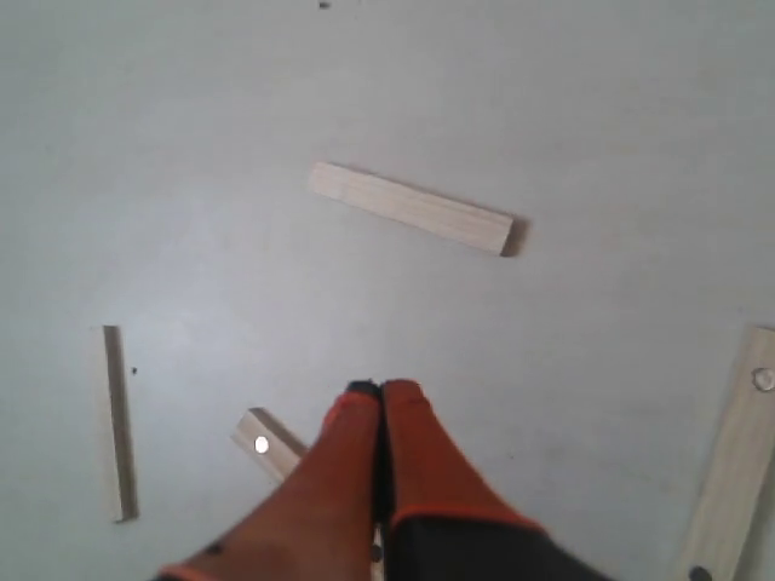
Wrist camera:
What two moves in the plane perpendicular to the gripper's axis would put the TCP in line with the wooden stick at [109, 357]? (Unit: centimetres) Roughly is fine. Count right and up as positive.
[-16, -11]
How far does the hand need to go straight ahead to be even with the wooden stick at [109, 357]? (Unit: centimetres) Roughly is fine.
22
